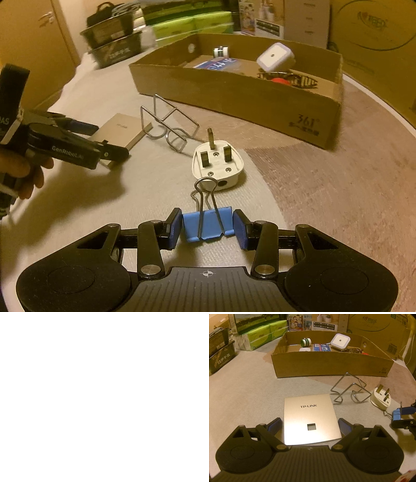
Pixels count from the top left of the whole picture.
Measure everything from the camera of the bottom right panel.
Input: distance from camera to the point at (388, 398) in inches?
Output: 6.4 inches
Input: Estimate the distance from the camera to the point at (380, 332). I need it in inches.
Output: 11.7 inches
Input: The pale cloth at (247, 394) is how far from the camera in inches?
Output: 7.6 inches
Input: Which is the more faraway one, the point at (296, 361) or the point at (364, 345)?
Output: the point at (364, 345)
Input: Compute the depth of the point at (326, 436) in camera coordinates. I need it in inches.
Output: 5.2 inches
